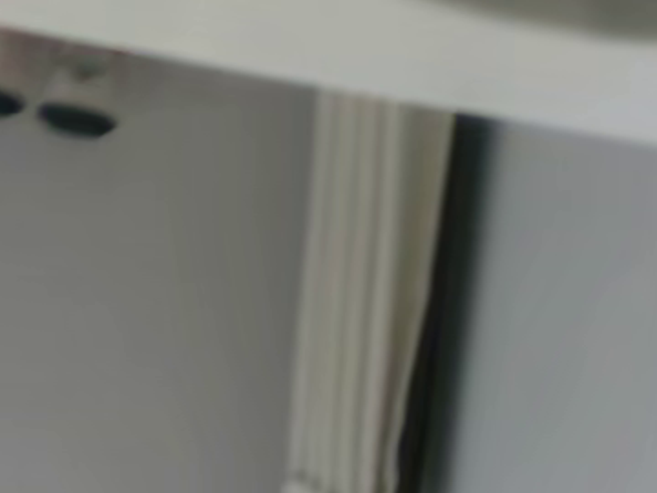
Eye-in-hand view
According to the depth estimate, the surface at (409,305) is 1.22 metres from the camera.
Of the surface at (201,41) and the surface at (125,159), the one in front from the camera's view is the surface at (201,41).
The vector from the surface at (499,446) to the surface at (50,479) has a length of 0.62 metres.
